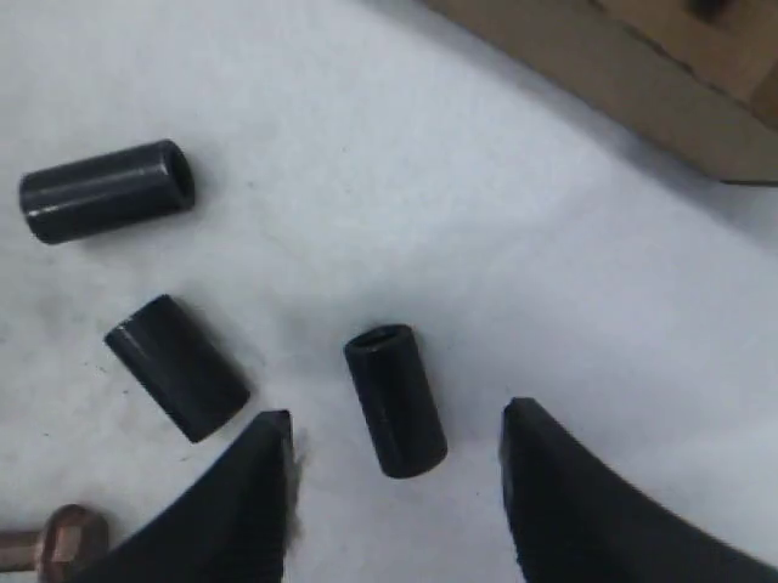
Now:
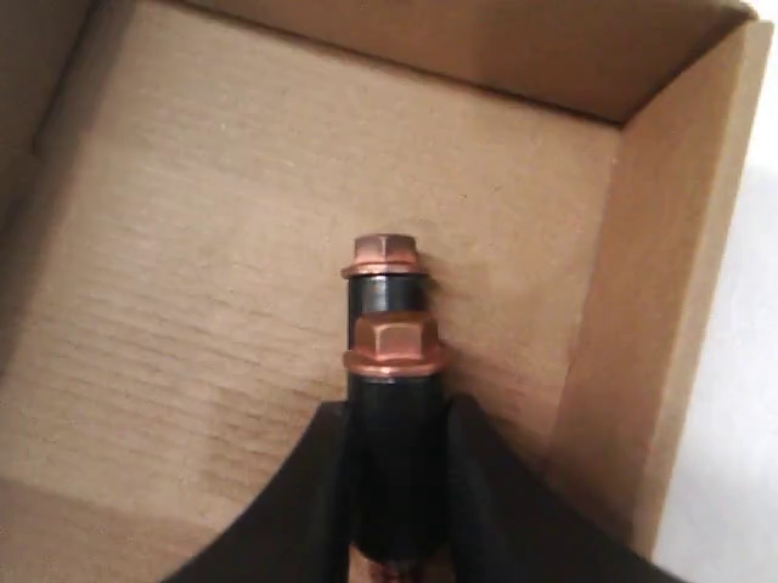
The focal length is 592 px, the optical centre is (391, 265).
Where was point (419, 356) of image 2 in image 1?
moved
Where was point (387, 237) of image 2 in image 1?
moved
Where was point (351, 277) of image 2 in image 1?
moved
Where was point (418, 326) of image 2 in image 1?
moved
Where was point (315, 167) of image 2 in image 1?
out of view
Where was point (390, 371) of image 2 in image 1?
moved
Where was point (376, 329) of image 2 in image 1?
moved
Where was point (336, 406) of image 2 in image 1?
on the gripper
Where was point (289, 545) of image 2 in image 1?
on the gripper
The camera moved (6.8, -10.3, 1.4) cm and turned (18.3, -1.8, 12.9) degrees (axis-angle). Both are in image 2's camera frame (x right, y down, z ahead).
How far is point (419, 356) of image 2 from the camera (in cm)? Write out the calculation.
Match in image 1: it moved, so can't triangulate
Estimated depth ≈ 10.5 cm
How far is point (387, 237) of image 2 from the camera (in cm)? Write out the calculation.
Match in image 1: it moved, so can't triangulate
Estimated depth ≈ 11.1 cm
